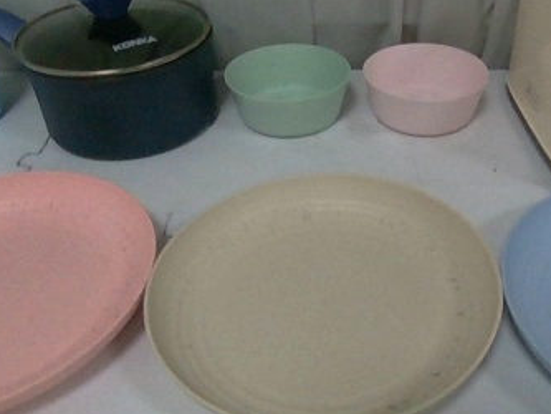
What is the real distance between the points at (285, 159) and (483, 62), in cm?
27.0
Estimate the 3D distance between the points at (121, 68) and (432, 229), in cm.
29.8
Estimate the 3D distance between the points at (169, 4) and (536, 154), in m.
0.38
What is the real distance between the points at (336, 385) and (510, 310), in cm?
11.7
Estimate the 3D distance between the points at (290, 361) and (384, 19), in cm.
39.1
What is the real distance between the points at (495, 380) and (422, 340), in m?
0.05
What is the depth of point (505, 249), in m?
0.44
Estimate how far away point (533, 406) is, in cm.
36.9
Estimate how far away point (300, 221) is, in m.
0.48
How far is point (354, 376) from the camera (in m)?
0.37
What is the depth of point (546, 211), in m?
0.48
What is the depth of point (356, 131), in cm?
62.2
